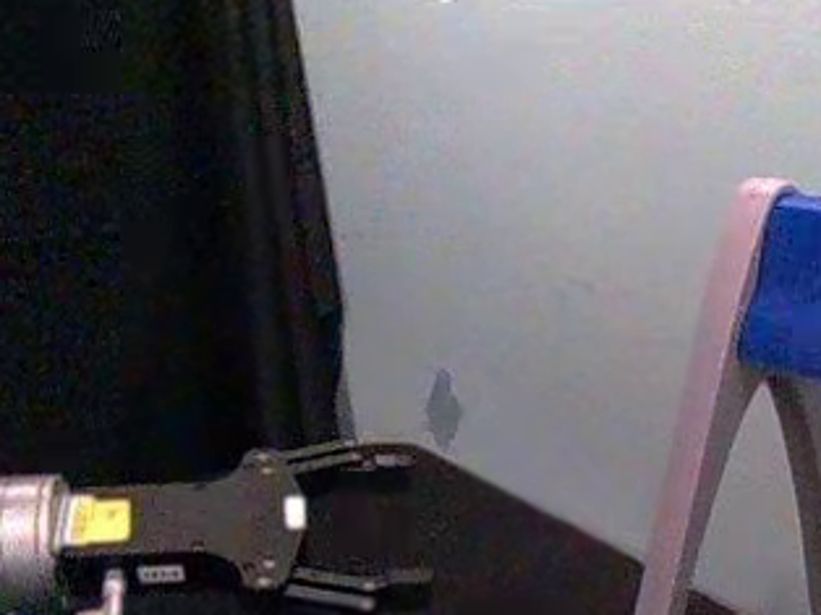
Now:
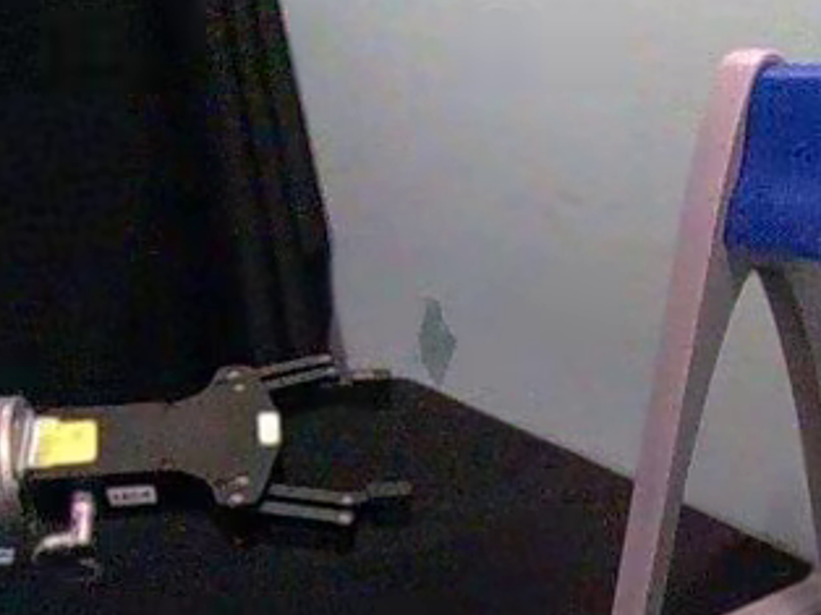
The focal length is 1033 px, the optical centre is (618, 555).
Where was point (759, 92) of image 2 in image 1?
[775, 220]
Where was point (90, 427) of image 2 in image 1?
[124, 507]
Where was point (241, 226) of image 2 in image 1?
[259, 292]
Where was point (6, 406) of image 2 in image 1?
[46, 485]
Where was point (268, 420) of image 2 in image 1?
[294, 504]
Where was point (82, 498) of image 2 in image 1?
[114, 576]
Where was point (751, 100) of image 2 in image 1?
[767, 227]
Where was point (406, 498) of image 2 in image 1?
[425, 585]
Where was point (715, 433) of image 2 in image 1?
[717, 519]
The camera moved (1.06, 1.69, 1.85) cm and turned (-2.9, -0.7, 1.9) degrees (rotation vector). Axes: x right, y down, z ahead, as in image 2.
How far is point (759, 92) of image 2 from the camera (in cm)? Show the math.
Match in image 1: (775, 220)
Lens distortion: small
Without the rotation = (775, 220) rotated by (2.9, 0.7, -1.9) degrees = (779, 155)
Disparity in y = 155 - 92 = 63 px
Pixels from centre = 155 - 555 = -400 px
Depth = (focal length * move down - pixels from centre * move ahead) / disparity = (1033 * 1.69 - (-400) * 1.85) / 63 = (1745.77 - (-740)) / 63 = 2485.77 / 63 = 39.5 cm
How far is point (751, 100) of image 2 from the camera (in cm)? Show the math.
Match in image 1: (767, 227)
Lens distortion: small
Without the rotation = (767, 227) rotated by (2.9, 0.7, -1.9) degrees = (771, 163)
Disparity in y = 163 - 100 = 63 px
Pixels from centre = 163 - 555 = -392 px
Depth = (focal length * move down - pixels from centre * move ahead) / disparity = (1033 * 1.69 - (-392) * 1.85) / 63 = (1745.77 - (-725.2)) / 63 = 2470.97 / 63 = 39.2 cm
